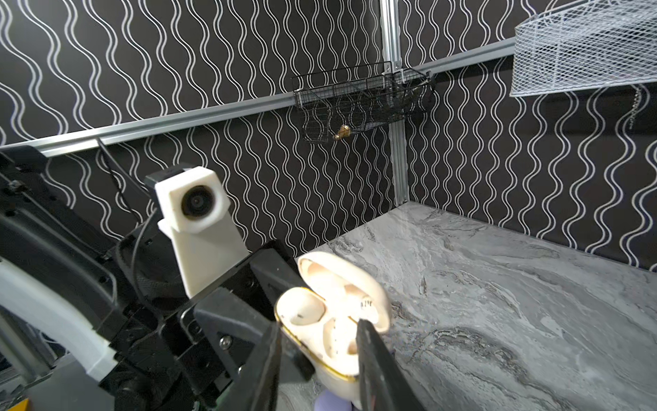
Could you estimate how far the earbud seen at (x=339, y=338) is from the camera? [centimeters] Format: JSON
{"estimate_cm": 10.5}
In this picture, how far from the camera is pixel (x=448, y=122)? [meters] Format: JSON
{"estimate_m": 0.692}
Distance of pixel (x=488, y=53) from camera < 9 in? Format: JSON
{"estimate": false}
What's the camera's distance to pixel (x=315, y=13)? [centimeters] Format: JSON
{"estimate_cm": 60.1}
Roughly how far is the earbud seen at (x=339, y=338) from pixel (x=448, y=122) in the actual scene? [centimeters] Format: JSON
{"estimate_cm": 73.4}
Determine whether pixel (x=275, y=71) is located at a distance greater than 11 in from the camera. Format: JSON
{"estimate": true}
